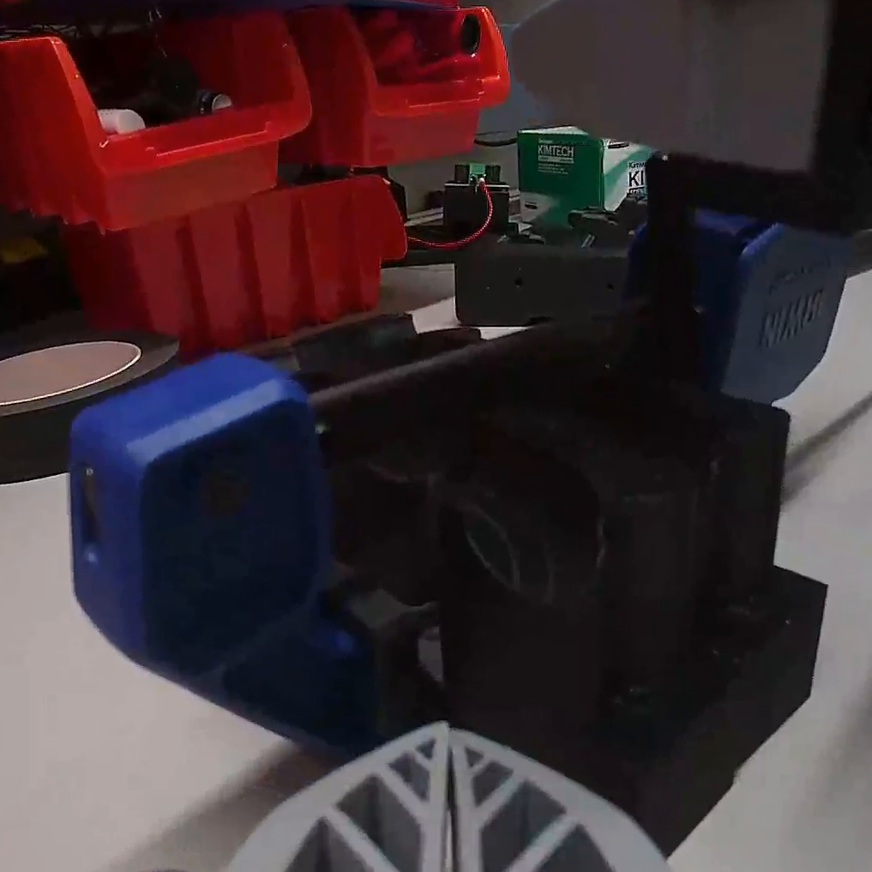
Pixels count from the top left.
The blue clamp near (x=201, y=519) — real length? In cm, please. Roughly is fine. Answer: 5 centimeters
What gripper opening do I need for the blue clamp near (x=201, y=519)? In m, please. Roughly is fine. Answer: 0.03 meters
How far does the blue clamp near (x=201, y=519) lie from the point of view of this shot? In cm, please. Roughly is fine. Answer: 11 centimeters
